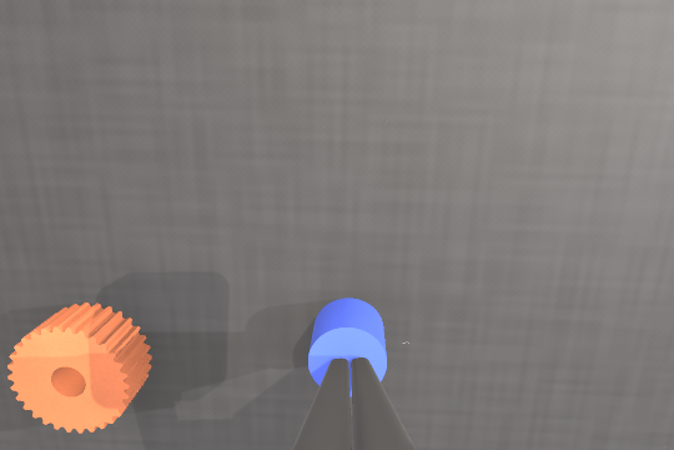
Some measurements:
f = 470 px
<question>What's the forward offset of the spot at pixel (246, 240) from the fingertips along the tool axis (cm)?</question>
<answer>2.6</answer>
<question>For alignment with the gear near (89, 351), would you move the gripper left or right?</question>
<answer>left</answer>
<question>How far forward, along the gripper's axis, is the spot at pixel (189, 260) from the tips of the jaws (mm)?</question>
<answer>27</answer>
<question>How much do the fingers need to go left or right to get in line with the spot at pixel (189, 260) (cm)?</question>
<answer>6.2 to the left</answer>
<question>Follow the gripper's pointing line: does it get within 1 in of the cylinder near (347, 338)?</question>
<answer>Yep.</answer>
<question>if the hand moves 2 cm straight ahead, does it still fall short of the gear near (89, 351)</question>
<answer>Nope.</answer>
